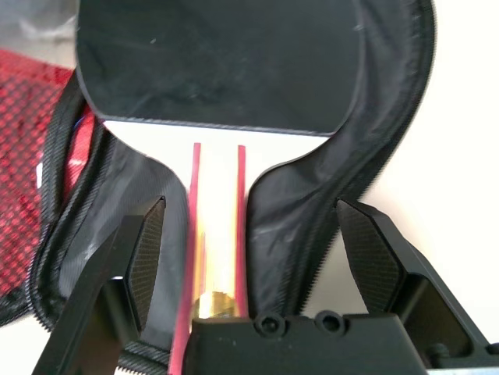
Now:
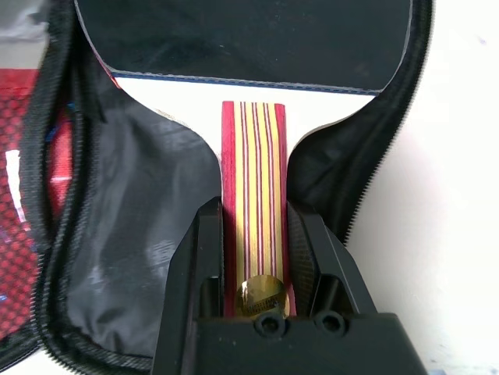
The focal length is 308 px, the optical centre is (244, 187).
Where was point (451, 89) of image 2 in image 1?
[436, 139]
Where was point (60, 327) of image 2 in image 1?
[49, 293]
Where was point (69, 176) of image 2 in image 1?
[84, 161]
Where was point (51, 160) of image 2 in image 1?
[73, 145]
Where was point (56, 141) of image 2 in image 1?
[80, 130]
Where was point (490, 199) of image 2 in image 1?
[459, 244]
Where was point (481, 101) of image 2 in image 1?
[462, 154]
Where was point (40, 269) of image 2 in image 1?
[43, 237]
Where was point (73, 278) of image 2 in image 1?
[70, 251]
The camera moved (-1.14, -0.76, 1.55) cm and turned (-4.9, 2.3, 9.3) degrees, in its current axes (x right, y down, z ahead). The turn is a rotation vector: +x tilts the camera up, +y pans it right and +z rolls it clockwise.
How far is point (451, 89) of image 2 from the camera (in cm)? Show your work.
In image 1: (436, 139)
Lens distortion: small
Without the rotation = (436, 139) rotated by (4.9, -2.3, -9.3) degrees = (411, 84)
Disparity in x = 411 - 451 = -40 px
Pixels from centre = 411 - 244 = 167 px
Depth = (focal length · move right - pixels from centre · move ahead) / disparity = (308 · (-1.14) - 167 · 1.55) / (-40) = (-351.12 - 258.85) / (-40) = -609.97 / (-40) = 15.2 cm
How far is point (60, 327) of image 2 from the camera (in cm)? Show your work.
In image 1: (49, 293)
Lens distortion: small
Without the rotation = (49, 293) rotated by (4.9, -2.3, -9.3) degrees = (55, 297)
Disparity in y = 297 - 327 = -30 px
Pixels from centre = 297 - 187 = 110 px
Depth = (focal length · move down - pixels from centre · move ahead) / disparity = (308 · (-0.76) - 110 · 1.55) / (-30) = (-234.08 - 170.5) / (-30) = -404.58 / (-30) = 13.5 cm
